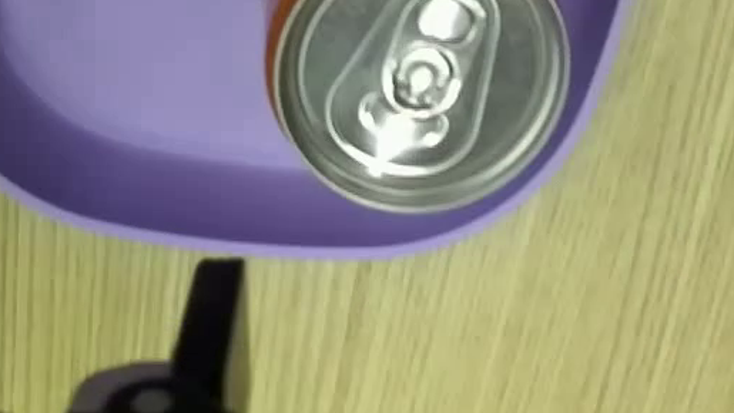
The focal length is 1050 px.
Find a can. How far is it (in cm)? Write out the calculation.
Pixel: (415, 43)
Edge pixels: (271, 30), (565, 30)
Span in the image = 565 − 271 = 294 px
Physical span ≈ 5.2 cm
Depth = focal length × physical span ÷ span in the image = 1050 × 5.2 ÷ 294 = 18.6 cm
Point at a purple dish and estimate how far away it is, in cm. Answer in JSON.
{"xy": [79, 19], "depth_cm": 28.9}
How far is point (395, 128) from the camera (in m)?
0.188
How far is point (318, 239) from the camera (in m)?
0.305
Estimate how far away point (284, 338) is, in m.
0.338
